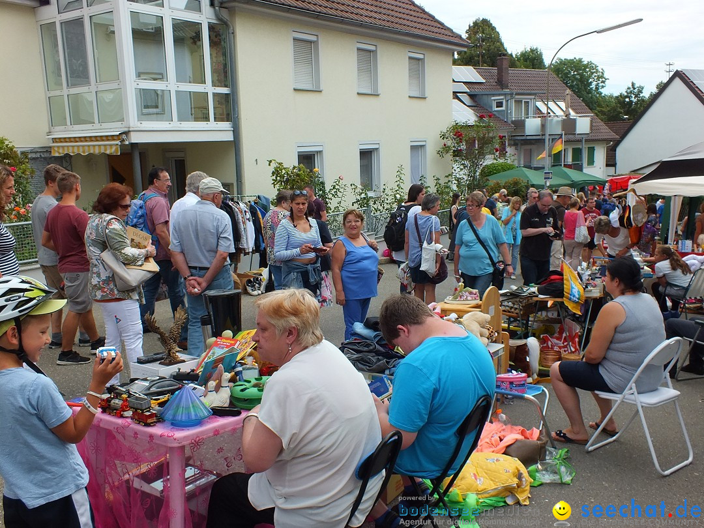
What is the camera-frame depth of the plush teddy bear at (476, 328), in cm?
511.3
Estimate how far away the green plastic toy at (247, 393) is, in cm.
324.4
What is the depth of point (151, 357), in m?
3.916
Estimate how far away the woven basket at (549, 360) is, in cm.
624.6
